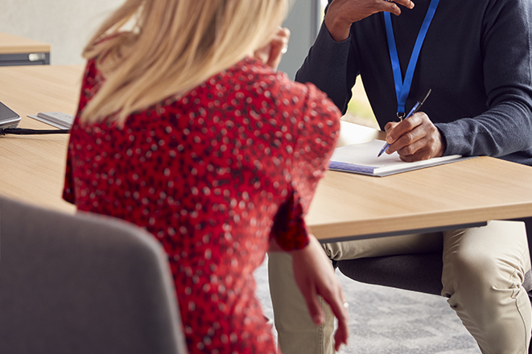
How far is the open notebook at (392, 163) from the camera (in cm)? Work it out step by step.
Endpoints: (330, 158), (461, 157)
Actual size ≈ 19.8 cm
Size in pixels = sqrt((461 - 330)^2 + (158 - 157)^2) = 131 px
Focal length ≈ 1690 px
Distance = focal length * actual size / size in pixels = 1690 * 19.8 / 131 = 255.4 cm
